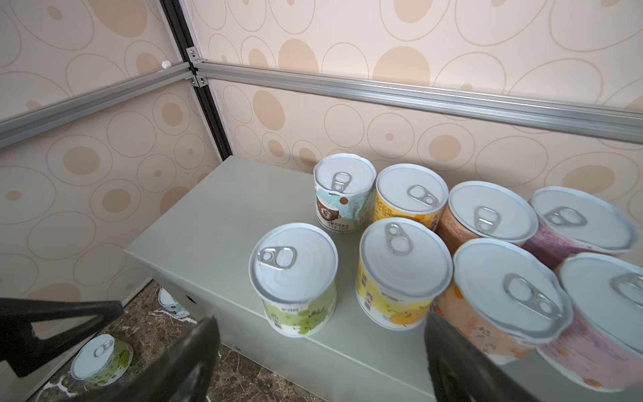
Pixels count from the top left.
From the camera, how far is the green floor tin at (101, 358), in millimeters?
456 millimeters.

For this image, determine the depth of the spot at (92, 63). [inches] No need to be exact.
18 inches.

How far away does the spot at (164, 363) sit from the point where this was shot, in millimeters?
68 millimeters.

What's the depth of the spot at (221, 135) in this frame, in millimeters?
752 millimeters.

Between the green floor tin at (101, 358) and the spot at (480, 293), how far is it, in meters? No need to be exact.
0.68 meters.

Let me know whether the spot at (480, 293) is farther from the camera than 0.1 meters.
Yep.

